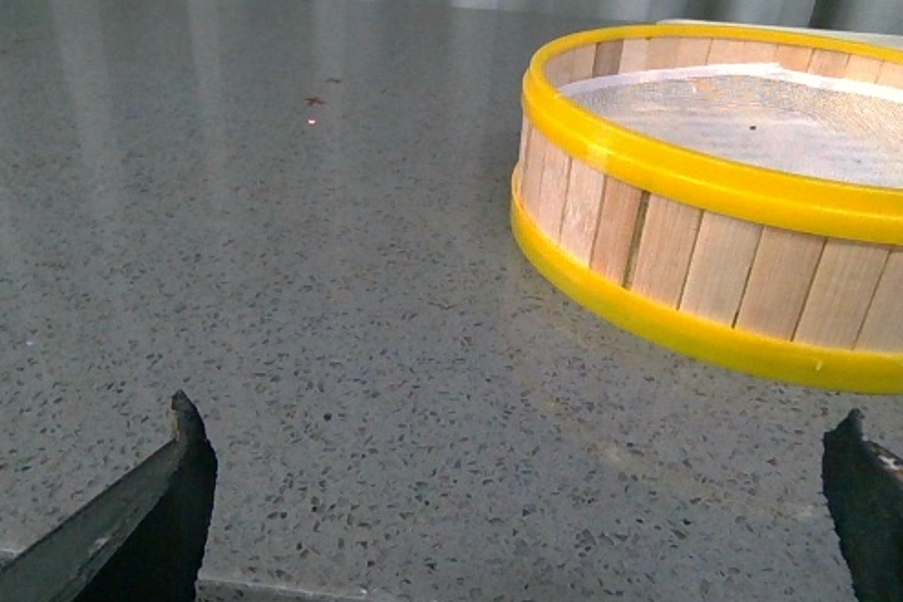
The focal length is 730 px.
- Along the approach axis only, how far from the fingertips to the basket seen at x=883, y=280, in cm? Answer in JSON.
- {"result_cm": 10.6}
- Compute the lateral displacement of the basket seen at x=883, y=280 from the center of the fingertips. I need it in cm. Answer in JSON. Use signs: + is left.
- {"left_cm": -11.7}
